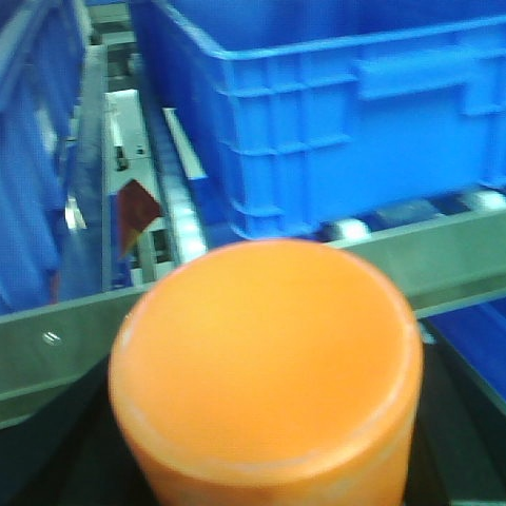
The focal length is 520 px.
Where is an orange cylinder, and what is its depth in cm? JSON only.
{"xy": [266, 369], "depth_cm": 7.6}
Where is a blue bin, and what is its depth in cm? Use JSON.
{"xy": [370, 105], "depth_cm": 42.8}
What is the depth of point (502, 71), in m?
0.448
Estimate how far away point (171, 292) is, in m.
0.089
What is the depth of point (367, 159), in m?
0.455
